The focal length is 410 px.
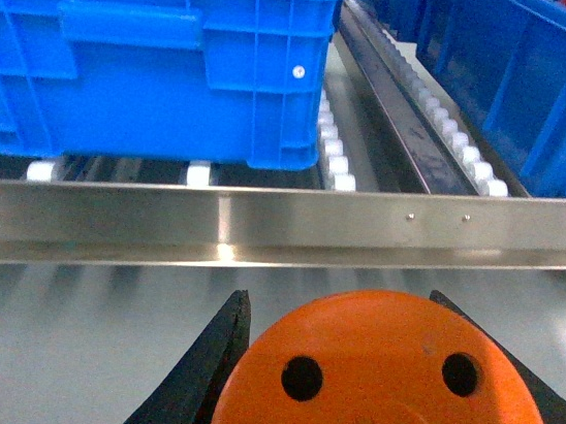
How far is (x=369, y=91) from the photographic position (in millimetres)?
619

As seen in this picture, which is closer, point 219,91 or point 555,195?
point 219,91

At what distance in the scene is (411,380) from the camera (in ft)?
0.208

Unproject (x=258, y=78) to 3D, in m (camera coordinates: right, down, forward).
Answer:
(-0.021, -0.113, 0.349)

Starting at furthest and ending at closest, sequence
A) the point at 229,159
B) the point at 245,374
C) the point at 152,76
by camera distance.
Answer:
the point at 229,159 > the point at 152,76 > the point at 245,374

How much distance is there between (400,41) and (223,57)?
1.819 ft

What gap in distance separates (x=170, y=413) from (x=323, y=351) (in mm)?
25

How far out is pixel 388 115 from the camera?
1.796 feet

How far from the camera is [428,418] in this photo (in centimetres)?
6.2

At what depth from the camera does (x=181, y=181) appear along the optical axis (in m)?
0.395

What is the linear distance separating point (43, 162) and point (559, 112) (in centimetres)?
48.1

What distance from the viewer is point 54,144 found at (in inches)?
15.14

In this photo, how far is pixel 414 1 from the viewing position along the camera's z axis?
2.405 ft

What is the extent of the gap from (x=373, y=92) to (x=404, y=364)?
23.29 inches

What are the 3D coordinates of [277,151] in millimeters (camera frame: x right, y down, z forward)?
(-6, -59, 400)

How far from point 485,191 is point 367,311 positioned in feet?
1.362

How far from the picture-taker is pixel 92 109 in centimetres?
36.6

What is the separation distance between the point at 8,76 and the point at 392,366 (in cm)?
39.1

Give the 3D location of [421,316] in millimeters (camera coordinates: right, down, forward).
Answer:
(23, 17, 67)

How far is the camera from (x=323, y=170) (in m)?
0.446

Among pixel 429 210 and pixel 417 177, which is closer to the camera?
pixel 429 210

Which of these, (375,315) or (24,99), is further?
(24,99)

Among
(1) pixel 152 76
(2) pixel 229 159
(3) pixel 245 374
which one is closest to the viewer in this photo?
(3) pixel 245 374
